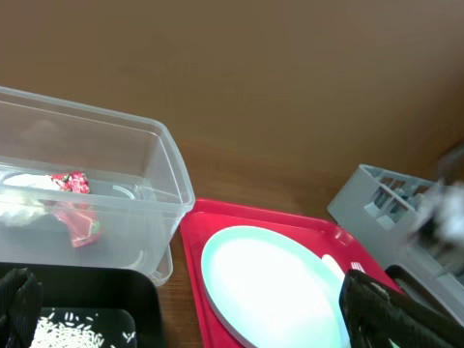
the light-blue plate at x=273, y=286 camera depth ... 36.0 centimetres.
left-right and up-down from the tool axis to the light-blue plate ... 9.5 centimetres to the right, 20.2 centimetres down.
